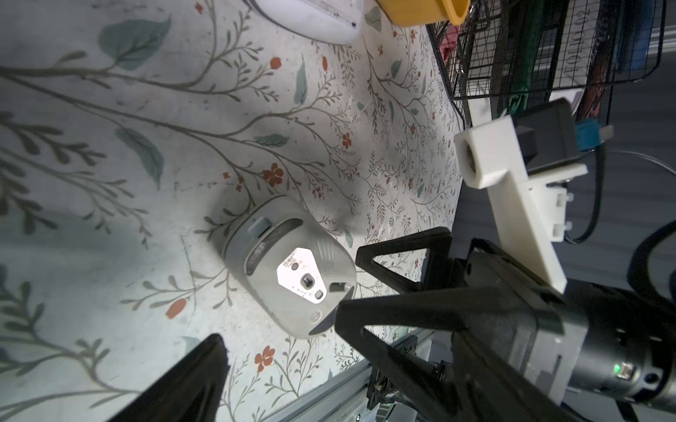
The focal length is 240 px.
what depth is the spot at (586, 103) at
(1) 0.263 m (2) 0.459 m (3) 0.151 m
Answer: 2
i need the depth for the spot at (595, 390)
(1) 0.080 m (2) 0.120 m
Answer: 2
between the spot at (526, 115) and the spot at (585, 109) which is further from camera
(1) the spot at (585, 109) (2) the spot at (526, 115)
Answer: 1
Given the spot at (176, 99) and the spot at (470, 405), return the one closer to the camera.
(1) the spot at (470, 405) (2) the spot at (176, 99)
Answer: 1
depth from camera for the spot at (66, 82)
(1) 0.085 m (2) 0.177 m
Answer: 1
